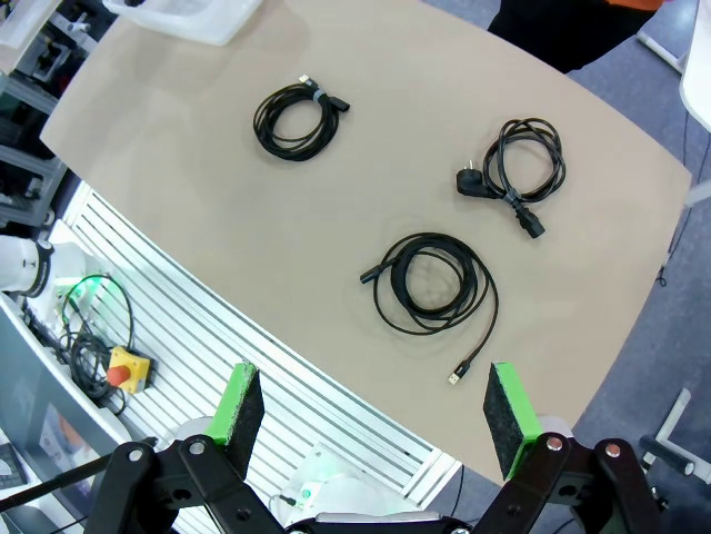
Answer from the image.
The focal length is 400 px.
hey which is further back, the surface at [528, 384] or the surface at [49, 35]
surface at [49, 35]
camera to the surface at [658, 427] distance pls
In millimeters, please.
1250
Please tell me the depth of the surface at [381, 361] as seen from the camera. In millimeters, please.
550
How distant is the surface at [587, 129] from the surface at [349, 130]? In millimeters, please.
373
